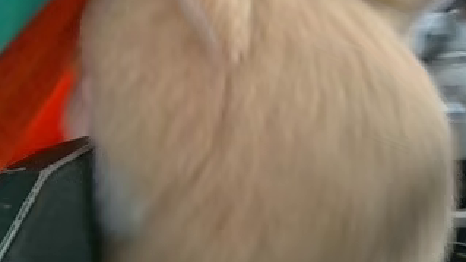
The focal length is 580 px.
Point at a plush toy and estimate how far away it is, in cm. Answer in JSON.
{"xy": [269, 114], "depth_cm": 8.3}
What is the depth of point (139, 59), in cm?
8.5
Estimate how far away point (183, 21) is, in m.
0.08
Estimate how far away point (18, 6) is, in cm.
8.4
